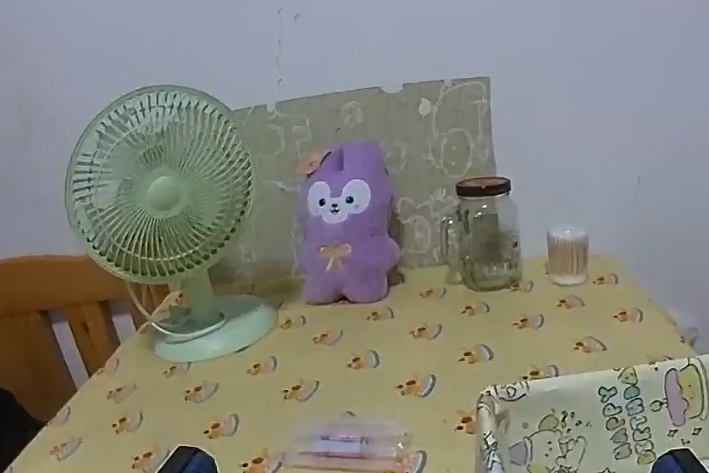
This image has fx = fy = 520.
Need depth of the purple plush located at [349, 250] from the camera. I need it in cm. -> ~68.4 centimetres.
narrower than 7.3 centimetres, the purple plush located at [349, 250]? Reply YES or NO. -> NO.
Range to the green fan located at [161, 169], in cm? -> ~47.5 centimetres.
